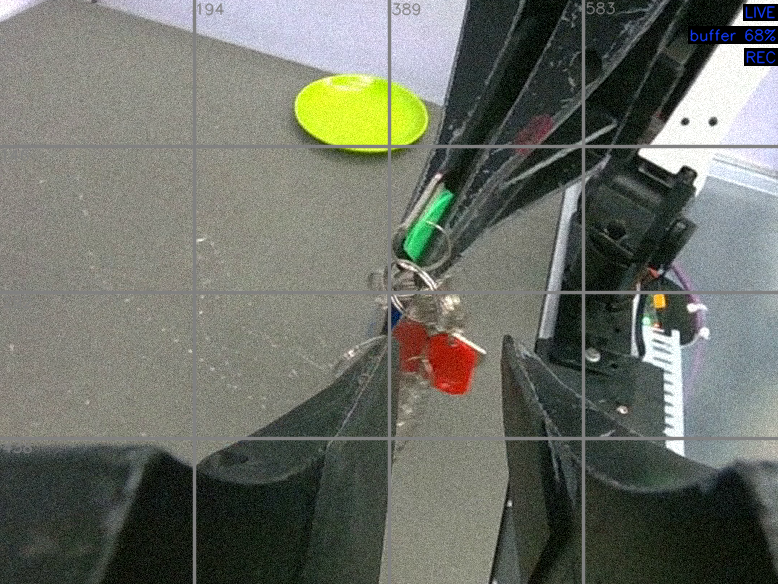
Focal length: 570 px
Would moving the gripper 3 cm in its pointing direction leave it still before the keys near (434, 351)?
No.
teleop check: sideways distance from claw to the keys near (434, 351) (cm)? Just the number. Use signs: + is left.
0.4
